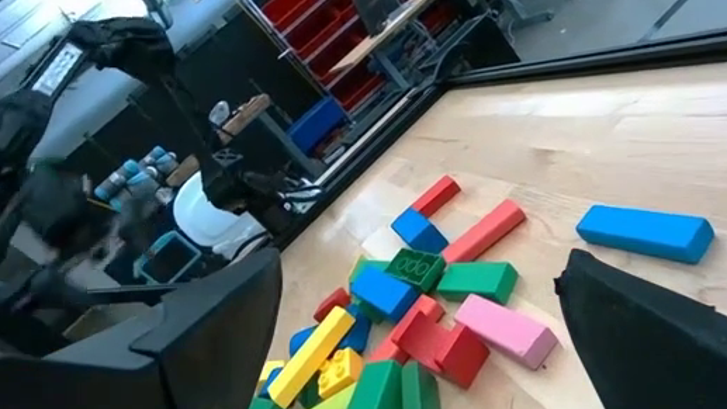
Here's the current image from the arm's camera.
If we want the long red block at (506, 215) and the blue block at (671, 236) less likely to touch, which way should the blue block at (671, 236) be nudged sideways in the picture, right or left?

Right

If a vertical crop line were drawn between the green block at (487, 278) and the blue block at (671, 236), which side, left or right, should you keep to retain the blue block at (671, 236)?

Right

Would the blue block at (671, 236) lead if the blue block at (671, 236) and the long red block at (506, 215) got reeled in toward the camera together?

Yes

